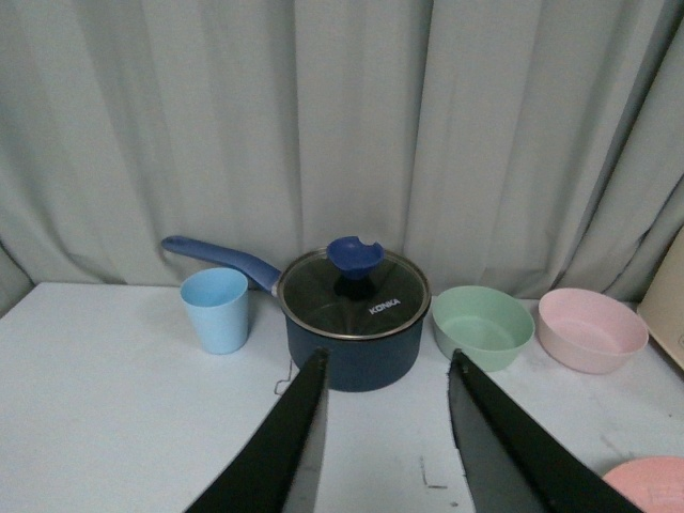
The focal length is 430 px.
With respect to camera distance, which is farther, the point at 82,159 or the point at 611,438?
the point at 82,159

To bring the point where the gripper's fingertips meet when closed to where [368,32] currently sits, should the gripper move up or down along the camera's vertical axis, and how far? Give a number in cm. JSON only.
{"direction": "up", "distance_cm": 23.3}

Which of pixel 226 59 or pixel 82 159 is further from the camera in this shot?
pixel 82 159

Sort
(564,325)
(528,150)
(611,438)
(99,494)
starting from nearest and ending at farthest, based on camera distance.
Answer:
(99,494) → (611,438) → (528,150) → (564,325)

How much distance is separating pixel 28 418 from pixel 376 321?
37.3cm

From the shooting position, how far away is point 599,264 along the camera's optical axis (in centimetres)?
54.3

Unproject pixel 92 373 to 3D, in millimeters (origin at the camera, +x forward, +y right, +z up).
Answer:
(486, -286, -127)

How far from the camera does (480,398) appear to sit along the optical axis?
8.2cm

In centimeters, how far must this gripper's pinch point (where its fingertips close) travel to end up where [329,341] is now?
31.1

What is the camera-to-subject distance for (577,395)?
45.9cm

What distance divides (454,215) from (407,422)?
0.239m

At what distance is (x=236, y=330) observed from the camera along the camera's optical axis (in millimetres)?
494

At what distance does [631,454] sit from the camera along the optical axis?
39.8 cm

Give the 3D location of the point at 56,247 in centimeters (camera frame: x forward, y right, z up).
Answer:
(56.0, -37.8, 2.0)

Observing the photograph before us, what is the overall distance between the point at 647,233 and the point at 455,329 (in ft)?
0.854

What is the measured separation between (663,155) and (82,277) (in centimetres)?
73.8

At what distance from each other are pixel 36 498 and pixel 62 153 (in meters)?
0.350

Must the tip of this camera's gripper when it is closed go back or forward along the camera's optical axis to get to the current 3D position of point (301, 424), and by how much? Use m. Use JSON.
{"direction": "back", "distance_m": 0.028}

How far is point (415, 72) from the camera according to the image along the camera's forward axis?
1.360ft

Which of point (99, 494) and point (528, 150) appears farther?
point (528, 150)

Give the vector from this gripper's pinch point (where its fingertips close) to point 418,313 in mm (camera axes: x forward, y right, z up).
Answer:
(326, 68, -30)

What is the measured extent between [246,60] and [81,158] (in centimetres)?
22.0

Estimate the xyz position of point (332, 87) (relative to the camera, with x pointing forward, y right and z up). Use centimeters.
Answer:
(41.8, -0.9, 17.2)

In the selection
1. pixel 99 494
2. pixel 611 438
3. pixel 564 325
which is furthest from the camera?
pixel 564 325

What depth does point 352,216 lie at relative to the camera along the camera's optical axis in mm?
509

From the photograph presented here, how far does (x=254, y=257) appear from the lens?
0.510 meters

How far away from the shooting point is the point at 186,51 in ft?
1.329
